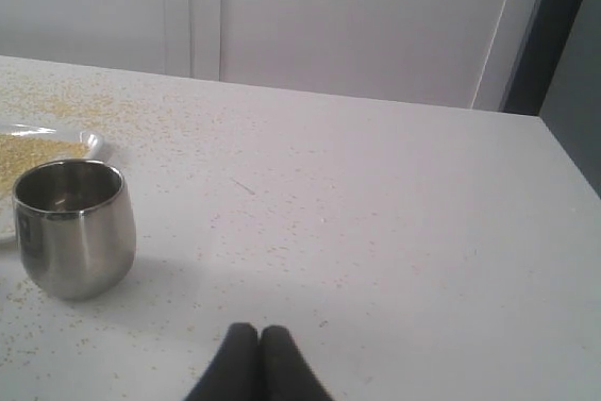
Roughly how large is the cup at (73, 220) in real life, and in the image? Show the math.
True size ≈ 9.7 cm
Endpoints: (61, 159), (89, 298)
Size in the image = √((89 − 61)² + (298 − 159)²) = 142 px
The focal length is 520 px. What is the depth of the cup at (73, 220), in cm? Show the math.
Depth = focal length × true size ÷ size in the image = 520 × 9.7 ÷ 142 = 35.5 cm
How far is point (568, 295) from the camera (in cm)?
39.9
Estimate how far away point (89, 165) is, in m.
0.368
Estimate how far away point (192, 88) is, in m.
0.700
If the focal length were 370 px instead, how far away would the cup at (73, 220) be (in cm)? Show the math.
Depth = focal length × true size ÷ size in the image = 370 × 9.7 ÷ 142 = 25.3 cm
